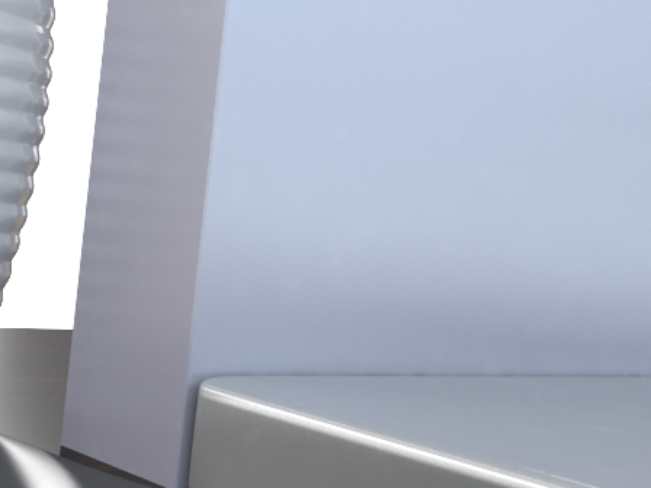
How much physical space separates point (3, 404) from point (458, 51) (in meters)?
0.34

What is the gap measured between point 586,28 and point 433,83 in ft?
0.44

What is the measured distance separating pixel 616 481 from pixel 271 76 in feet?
0.85

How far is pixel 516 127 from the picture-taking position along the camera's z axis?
2.44 ft

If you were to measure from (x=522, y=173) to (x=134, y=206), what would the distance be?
0.24 metres

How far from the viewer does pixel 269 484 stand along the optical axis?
550 millimetres

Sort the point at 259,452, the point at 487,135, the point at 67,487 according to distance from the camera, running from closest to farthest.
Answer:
the point at 67,487
the point at 259,452
the point at 487,135

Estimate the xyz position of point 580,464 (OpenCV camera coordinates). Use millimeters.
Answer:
(90, 78, 476)

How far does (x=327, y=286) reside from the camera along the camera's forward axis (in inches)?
25.7

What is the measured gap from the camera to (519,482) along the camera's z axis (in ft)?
1.51

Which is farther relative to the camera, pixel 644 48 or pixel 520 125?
pixel 644 48

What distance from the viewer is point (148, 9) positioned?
634 mm

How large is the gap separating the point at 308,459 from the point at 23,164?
252 mm

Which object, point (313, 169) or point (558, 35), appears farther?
point (558, 35)

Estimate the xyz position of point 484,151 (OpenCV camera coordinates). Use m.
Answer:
(0.09, -0.05, 0.73)

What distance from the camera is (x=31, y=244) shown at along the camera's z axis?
7082mm

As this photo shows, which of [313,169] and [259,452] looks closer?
[259,452]

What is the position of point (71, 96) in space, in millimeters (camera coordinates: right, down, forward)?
(-1371, -801, 6878)

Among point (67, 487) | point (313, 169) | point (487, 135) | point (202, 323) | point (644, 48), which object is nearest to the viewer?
point (67, 487)

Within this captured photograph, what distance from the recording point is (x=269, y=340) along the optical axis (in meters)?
0.63

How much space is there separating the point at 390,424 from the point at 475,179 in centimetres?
24

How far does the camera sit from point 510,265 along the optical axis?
75 centimetres

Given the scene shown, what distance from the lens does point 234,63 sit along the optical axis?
0.60 meters
